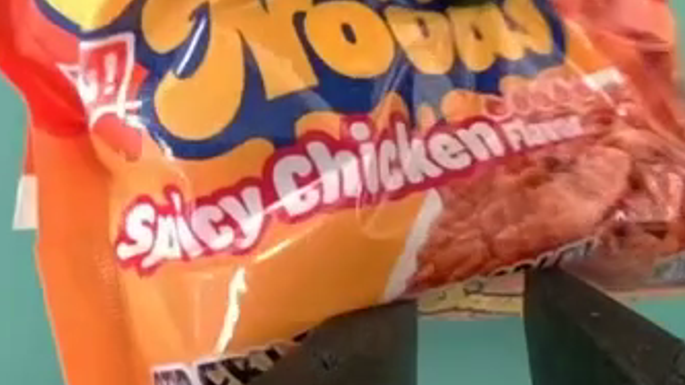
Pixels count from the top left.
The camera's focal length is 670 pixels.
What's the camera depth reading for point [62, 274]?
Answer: 0.093 m
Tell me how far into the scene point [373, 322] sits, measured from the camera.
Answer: 0.082 m
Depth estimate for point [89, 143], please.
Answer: 0.093 m
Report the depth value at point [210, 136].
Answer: 0.081 m
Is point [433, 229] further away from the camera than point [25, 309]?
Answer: No
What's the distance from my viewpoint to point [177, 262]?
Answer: 0.084 m
